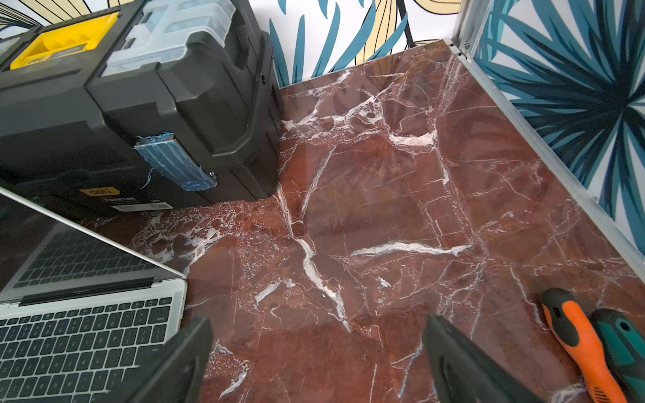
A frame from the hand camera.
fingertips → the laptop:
35.8 centimeters
